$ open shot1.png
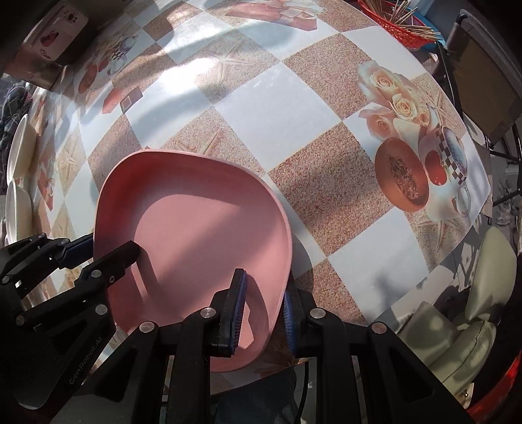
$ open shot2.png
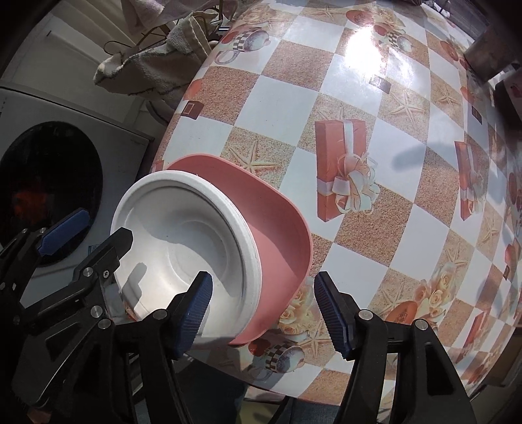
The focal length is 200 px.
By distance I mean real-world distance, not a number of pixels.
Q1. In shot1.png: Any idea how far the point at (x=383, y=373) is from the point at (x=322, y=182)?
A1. Straight line: 11.5 centimeters.

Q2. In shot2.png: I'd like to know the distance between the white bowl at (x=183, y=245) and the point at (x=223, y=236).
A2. Close to 4.1 centimeters.

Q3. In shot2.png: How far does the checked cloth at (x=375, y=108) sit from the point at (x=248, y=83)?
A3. About 12.9 centimeters apart.

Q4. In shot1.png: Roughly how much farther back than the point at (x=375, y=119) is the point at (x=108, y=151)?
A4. 2.8 centimeters farther.

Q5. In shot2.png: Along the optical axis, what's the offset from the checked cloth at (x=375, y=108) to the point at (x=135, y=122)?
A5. It's 63.1 centimeters deeper.

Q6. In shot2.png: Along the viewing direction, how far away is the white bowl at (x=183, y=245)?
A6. I'd say 16.5 centimeters.

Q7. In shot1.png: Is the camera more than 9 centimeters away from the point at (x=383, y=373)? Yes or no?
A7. No

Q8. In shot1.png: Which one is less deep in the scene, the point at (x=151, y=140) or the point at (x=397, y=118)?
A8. The point at (x=397, y=118) is nearer the lens.

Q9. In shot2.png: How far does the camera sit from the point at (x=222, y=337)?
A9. That's 11.7 centimeters.

